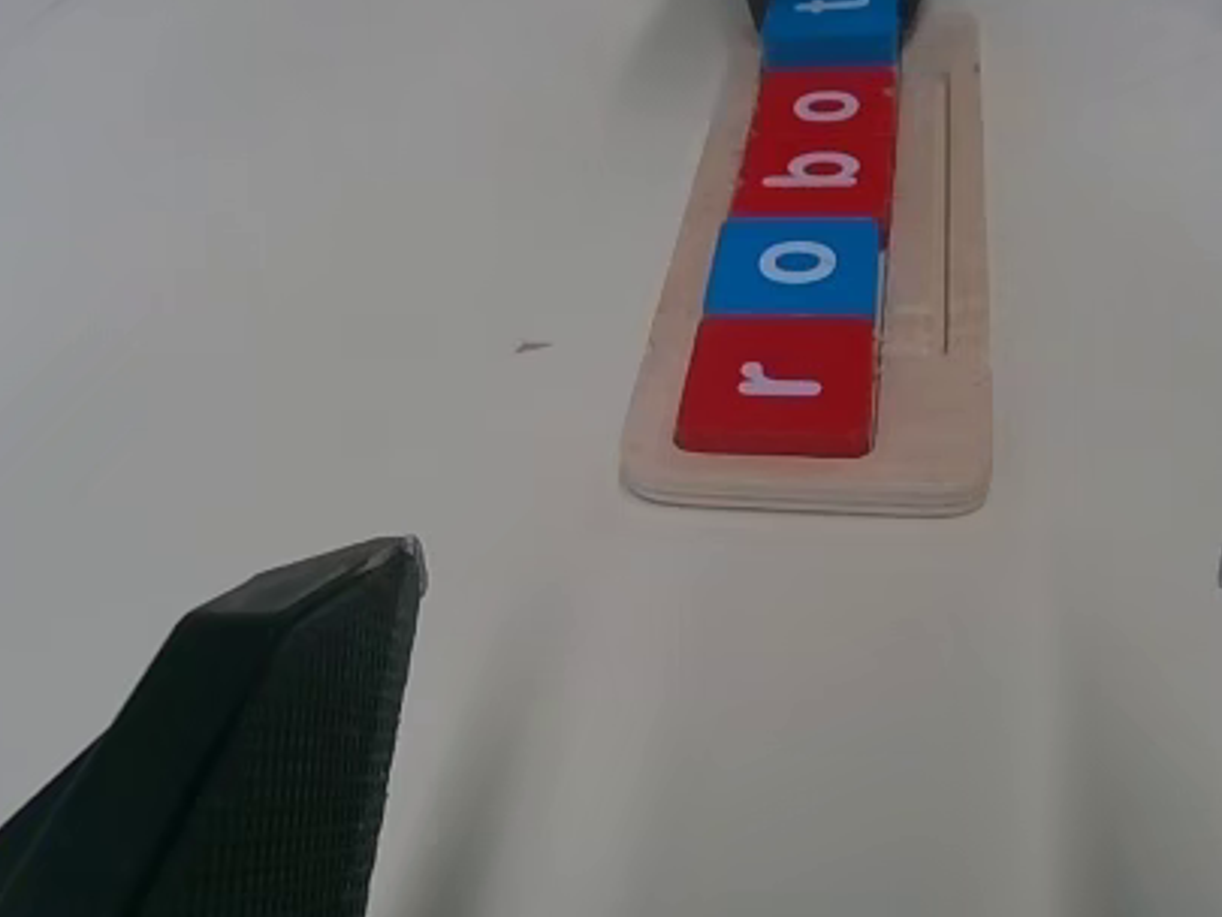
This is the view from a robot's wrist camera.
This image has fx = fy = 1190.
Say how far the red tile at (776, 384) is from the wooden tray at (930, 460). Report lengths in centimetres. ~3 cm
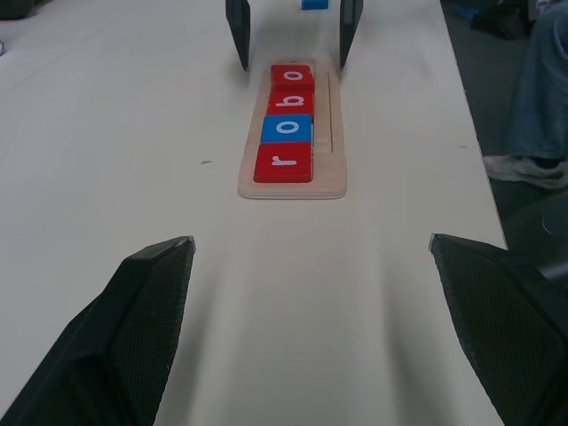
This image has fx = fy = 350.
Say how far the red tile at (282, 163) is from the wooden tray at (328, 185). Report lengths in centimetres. ~3 cm
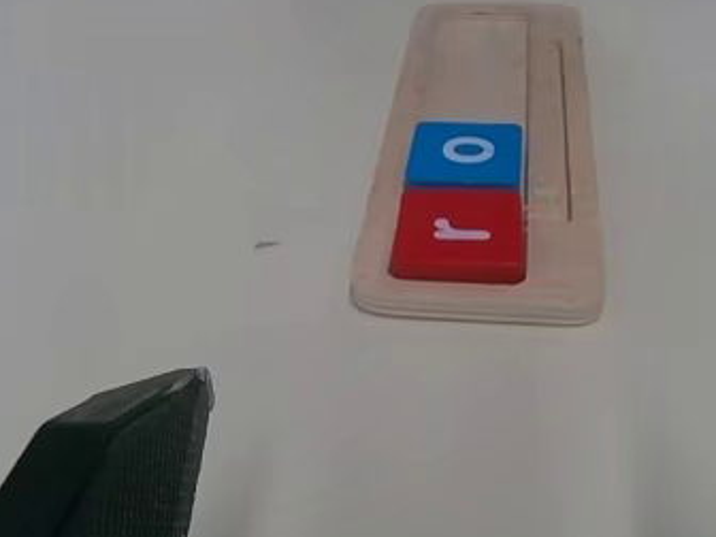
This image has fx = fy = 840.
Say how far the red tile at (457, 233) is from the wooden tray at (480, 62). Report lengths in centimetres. ~10 cm
